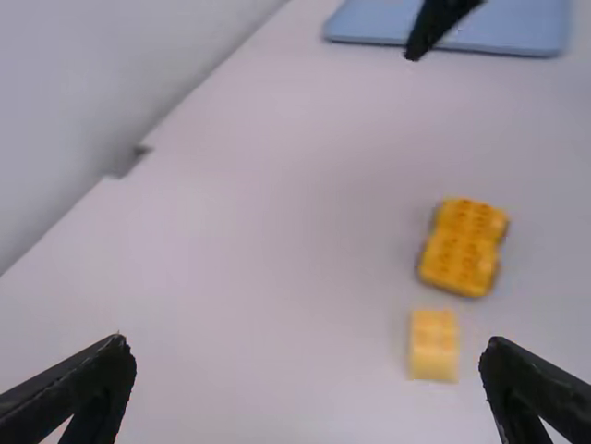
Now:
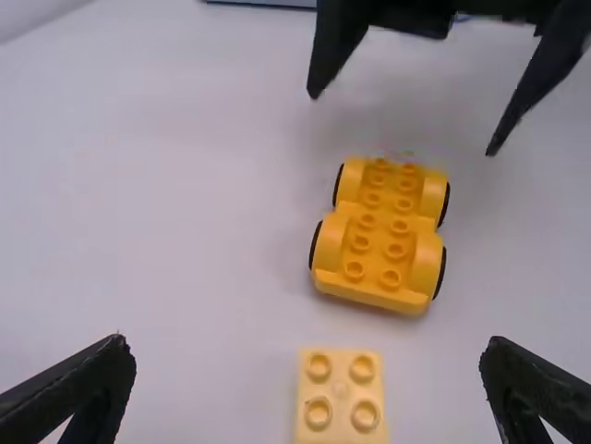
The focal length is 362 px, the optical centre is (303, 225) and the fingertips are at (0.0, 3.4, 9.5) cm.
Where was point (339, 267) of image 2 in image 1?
[435, 268]
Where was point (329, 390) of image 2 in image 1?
[428, 328]
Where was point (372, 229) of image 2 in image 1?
[455, 248]
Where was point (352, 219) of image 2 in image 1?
[444, 241]
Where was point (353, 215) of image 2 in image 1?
[445, 238]
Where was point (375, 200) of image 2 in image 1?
[459, 229]
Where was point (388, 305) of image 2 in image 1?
[461, 292]
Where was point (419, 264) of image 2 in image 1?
[480, 270]
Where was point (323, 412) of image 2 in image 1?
[424, 337]
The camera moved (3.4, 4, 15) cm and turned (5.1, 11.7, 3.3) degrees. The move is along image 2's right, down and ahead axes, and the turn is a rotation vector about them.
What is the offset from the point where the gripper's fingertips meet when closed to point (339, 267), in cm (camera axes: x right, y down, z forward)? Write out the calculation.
Match in image 1: (435, 268)
Lens distortion: small
Without the rotation = (435, 268) rotated by (-5.1, -11.7, -3.3) degrees = (360, 293)
Disparity in y = 293 - 267 = 26 px
Pixels from centre = 293 - 225 = 68 px
Depth = (focal length · move down - pixels from centre · move ahead) / disparity = (362 · 4 - 68 · 15) / 26 = (1448 - 1020) / 26 = 428 / 26 = 16.5 cm
Right of the camera = (x - centre x) · depth / focal length = (339 - 303) · 16.5 / 362 = 1.6 cm
Down from the camera = (y - centre y) · depth / focal length = (267 - 225) · 16.5 / 362 = 1.9 cm
From the fingertips = (right, down, depth) - fingertips = (1.6, 1.9, 16.5) - (0.0, 3.4, 9.5) = (1.6, -1.5, 7.0) cm
If I closed now, would that point be between the fingertips? no
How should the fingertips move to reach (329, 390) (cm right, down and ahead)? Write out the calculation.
Match in image 1: (428, 328)
Lens distortion: small
Without the rotation = (428, 328) rotated by (-5.1, -11.7, -3.3) degrees = (358, 353)
Disparity in y = 353 - 390 = -37 px
Pixels from centre = 353 - 225 = 128 px
Depth = (focal length · move down - pixels from centre · move ahead) / disparity = (362 · 4 - 128 · 15) / (-37) = (1448 - 1920) / (-37) = -472 / (-37) = 12.8 cm
Right of the camera = (x - centre x) · depth / focal length = (329 - 303) · 12.8 / 362 = 0.9 cm
Down from the camera = (y - centre y) · depth / focal length = (390 - 225) · 12.8 / 362 = 5.8 cm
From the fingertips = (right, down, depth) - fingertips = (0.9, 5.8, 12.8) - (0.0, 3.4, 9.5) = (0.9, 2.4, 3.3) cm
If I closed now, would that point be between the fingertips? no
